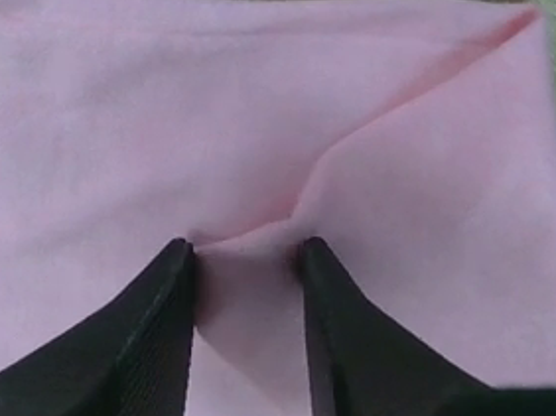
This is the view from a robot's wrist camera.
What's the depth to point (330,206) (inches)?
5.8

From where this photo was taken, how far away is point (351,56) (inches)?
5.4

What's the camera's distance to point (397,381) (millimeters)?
83

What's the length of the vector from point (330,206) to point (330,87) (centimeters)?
2.3

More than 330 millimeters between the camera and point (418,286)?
No.

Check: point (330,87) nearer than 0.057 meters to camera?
No.

